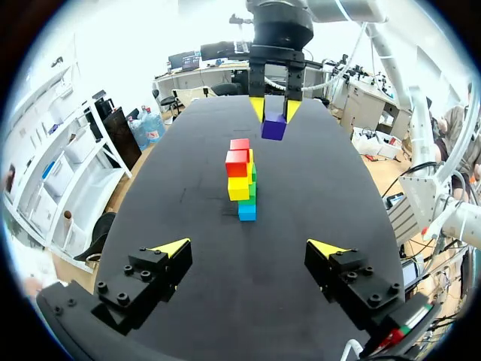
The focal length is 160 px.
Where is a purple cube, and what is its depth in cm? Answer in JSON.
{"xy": [274, 123], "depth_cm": 19.9}
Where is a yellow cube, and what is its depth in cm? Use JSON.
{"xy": [237, 186], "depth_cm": 23.2}
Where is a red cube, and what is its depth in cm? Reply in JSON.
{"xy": [236, 159], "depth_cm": 22.7}
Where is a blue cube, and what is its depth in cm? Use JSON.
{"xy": [246, 210], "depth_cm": 27.3}
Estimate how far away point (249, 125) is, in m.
0.520
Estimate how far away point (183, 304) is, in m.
0.188
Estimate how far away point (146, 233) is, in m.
0.271
